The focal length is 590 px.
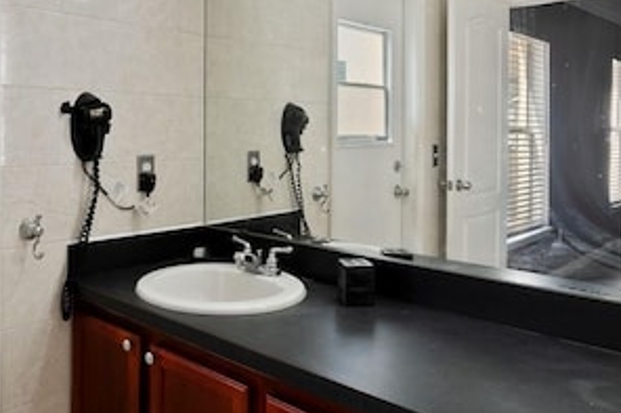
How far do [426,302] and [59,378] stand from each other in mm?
1116

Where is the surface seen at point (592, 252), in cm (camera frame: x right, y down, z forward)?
(63, 10, 151)

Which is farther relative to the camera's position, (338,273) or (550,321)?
(338,273)

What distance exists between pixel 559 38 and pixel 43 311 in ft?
5.16

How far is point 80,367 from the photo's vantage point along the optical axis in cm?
176

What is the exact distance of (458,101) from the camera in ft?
5.64

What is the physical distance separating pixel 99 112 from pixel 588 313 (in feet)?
4.44

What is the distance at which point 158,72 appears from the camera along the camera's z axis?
1959mm

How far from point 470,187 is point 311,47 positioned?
0.71 meters

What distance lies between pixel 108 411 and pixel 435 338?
37.0 inches

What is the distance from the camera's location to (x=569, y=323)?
4.82 feet

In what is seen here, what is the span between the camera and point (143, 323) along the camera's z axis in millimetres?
1513

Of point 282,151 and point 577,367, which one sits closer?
point 577,367

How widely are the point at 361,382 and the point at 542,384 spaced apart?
333mm

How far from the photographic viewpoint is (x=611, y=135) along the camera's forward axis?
1.46 m

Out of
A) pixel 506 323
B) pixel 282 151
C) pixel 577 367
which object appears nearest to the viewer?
pixel 577 367

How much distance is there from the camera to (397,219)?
5.99 ft

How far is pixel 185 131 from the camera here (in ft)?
6.85

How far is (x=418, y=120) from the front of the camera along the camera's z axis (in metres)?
1.78

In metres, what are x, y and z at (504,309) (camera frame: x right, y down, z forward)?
(0.45, 0.24, 1.56)

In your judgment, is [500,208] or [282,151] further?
[282,151]

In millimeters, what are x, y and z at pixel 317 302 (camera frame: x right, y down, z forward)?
(6, 258, 1662)

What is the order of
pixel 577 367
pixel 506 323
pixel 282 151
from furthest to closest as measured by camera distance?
pixel 282 151 > pixel 506 323 > pixel 577 367
